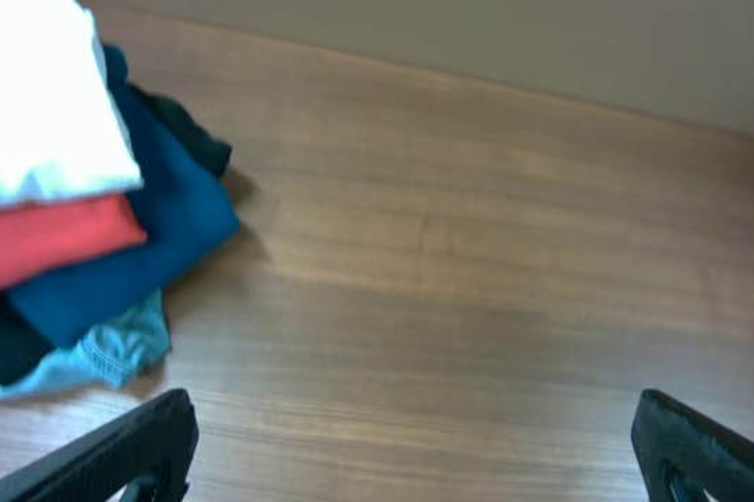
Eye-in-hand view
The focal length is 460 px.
(1) Which way, and how far, should the hand shift sideways to be centered on the cloth at (80, 293)?
Solution: 25.2 cm left.
(2) How much should the hand move in the plane normal to the approach direction to point right at the white fabric at (49, 134)?
Solution: 24.1 cm left and 1.3 cm up.
(3) How much approach distance remains between the fingertips and the white fabric at (49, 134)?
Solution: 22.5 cm.
